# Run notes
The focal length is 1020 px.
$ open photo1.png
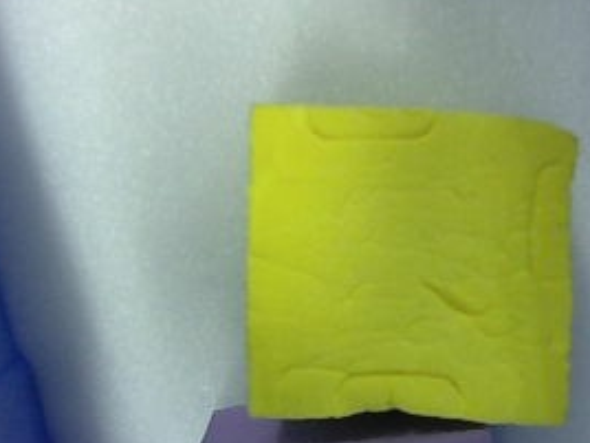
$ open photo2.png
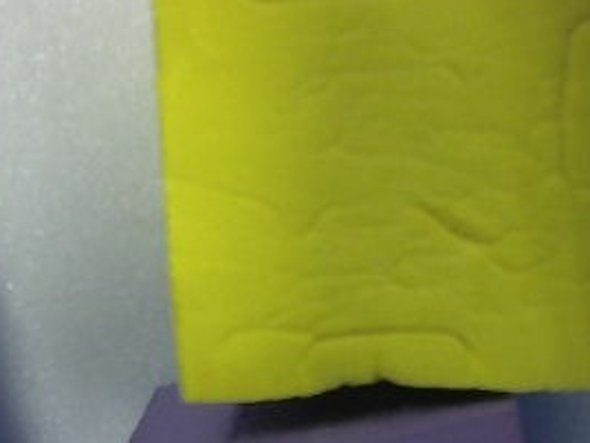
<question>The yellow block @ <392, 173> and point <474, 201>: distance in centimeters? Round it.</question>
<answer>1</answer>
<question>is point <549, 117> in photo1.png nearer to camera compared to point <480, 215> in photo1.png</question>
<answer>No</answer>
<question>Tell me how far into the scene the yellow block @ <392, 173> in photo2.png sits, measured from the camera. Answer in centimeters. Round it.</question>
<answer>13</answer>
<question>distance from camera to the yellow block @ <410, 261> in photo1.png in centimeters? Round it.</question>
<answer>19</answer>
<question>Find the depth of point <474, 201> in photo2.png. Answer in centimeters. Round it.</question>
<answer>13</answer>
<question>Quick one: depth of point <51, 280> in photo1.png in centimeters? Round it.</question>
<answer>25</answer>
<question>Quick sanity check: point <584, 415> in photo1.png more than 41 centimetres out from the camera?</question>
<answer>No</answer>
